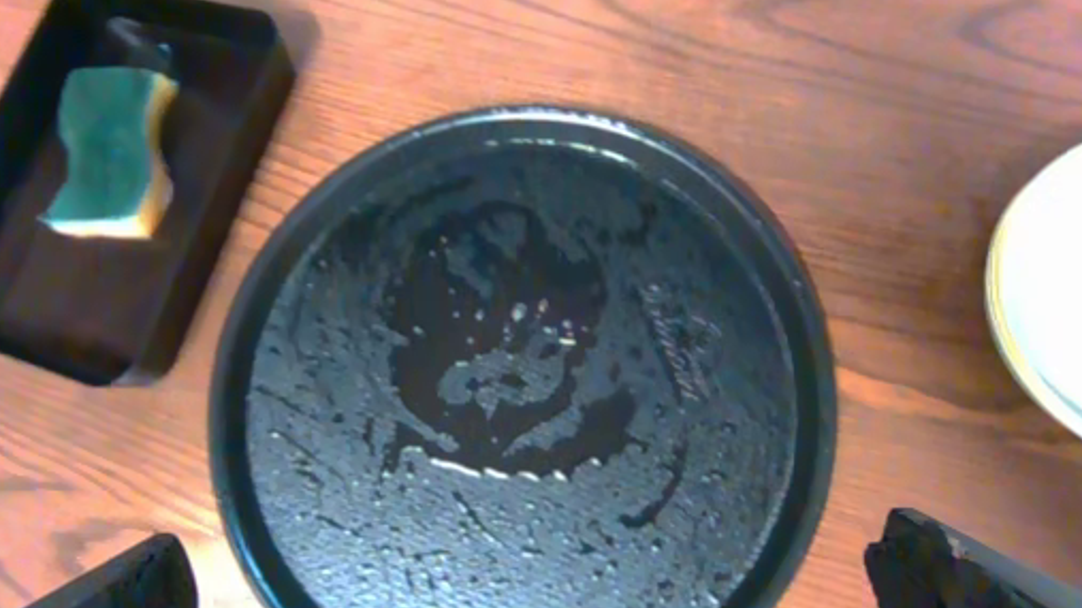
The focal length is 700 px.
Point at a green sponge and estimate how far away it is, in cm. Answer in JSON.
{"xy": [109, 201], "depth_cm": 45.3}
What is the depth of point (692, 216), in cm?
42.6
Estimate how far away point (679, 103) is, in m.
0.451
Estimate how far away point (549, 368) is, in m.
0.416
